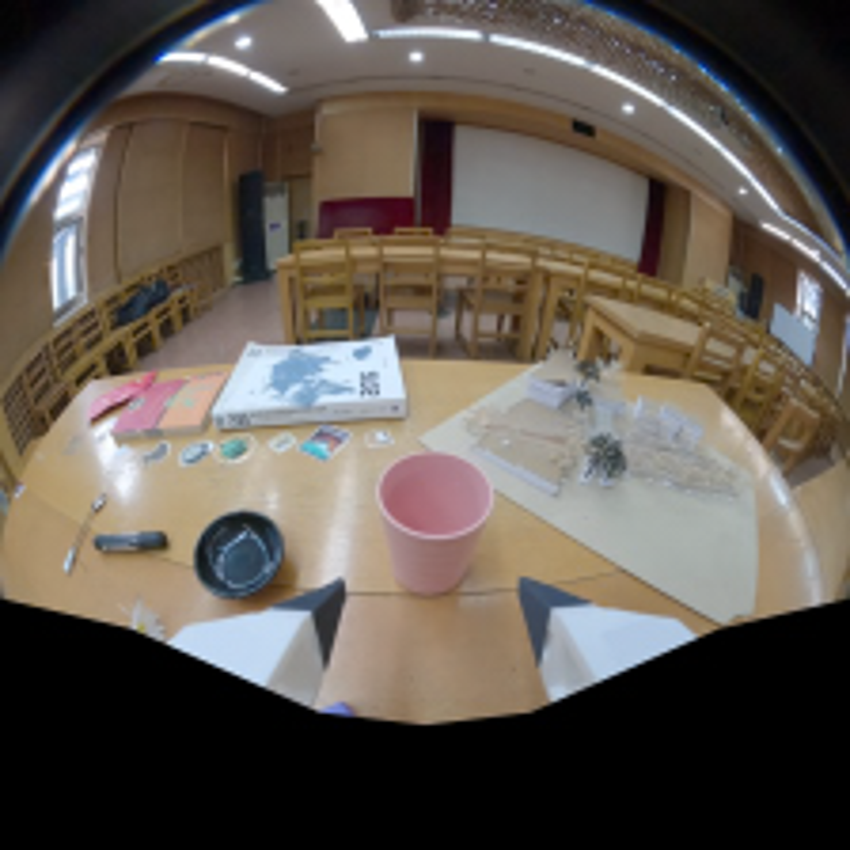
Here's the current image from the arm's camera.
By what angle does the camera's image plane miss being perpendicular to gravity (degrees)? 53
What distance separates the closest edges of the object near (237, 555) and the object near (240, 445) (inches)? 4.8
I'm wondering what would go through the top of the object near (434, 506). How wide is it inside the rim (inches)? 2.9
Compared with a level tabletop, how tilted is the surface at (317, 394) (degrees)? 1
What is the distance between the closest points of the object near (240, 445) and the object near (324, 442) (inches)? 2.9
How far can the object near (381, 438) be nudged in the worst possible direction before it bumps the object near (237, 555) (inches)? 6.6
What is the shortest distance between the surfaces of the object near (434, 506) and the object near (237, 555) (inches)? 3.6
